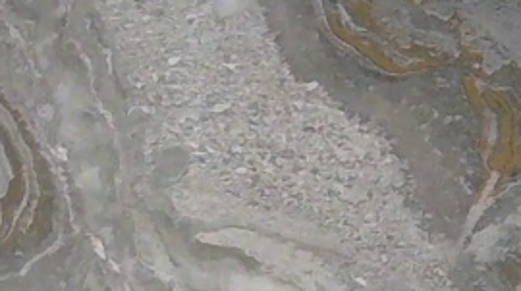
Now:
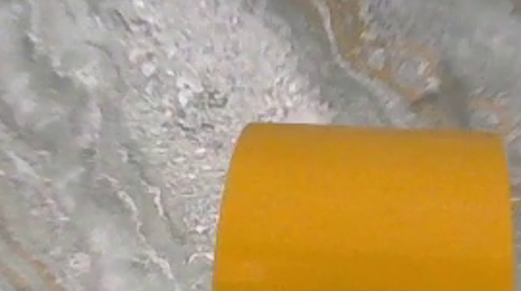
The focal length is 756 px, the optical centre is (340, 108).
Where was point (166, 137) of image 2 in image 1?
[121, 7]
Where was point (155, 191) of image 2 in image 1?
[107, 53]
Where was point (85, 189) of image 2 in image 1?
[56, 51]
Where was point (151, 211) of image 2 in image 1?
[103, 69]
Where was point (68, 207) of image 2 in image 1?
[42, 66]
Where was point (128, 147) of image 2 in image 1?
[91, 16]
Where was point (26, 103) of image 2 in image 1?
out of view
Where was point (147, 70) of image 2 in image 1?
out of view
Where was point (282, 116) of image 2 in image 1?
out of view
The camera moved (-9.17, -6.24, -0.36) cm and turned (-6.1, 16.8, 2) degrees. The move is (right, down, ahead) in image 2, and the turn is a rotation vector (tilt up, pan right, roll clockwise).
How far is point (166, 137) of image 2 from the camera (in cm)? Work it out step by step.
Same point in image 1: (121, 7)
Lens distortion: small
Without the rotation = (121, 7) rotated by (6.1, -16.8, -2) degrees = (-165, -85)
Disparity in x = -165 - 166 = -331 px
Pixels from centre = -165 - 340 = -505 px
Depth = (focal length * move right - pixels from centre * move ahead) / disparity = (756 * (-9.17) - (-505) * (-0.36)) / (-331) = (-6932.52 - 181.8) / (-331) = -7114.32 / (-331) = 21.5 cm
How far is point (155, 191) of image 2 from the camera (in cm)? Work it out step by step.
Same point in image 1: (107, 53)
Lens distortion: small
Without the rotation = (107, 53) rotated by (6.1, -16.8, -2) degrees = (-178, -30)
Disparity in x = -178 - 155 = -333 px
Pixels from centre = -178 - 340 = -518 px
Depth = (focal length * move right - pixels from centre * move ahead) / disparity = (756 * (-9.17) - (-518) * (-0.36)) / (-333) = (-6932.52 - 186.48) / (-333) = -7119 / (-333) = 21.4 cm
